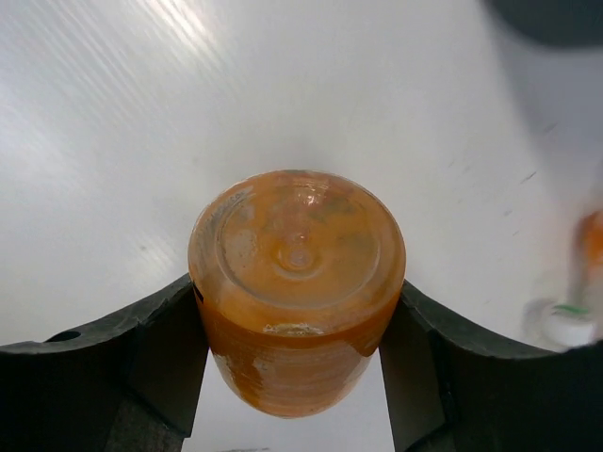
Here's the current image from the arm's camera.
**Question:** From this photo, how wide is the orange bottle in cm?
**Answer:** 6.4 centimetres.

